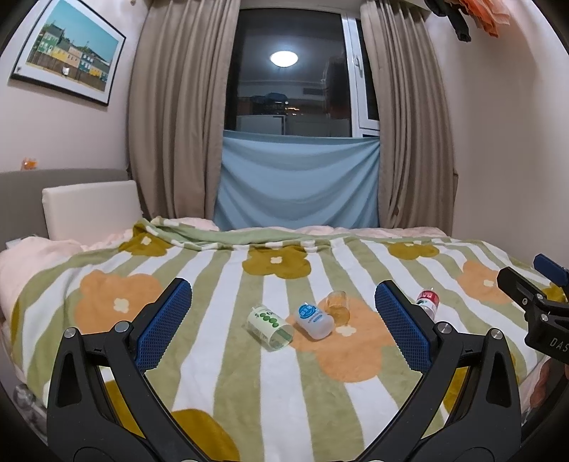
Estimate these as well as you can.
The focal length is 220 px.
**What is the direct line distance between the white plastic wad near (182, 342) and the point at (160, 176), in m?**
I can't tell, because I don't see any white plastic wad.

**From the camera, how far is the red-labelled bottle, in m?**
0.43 m

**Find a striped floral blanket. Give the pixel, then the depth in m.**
(221, 372), 0.29 m

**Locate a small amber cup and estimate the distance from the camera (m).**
(339, 306), 0.46 m

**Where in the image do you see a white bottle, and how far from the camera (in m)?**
(315, 320), 0.39 m

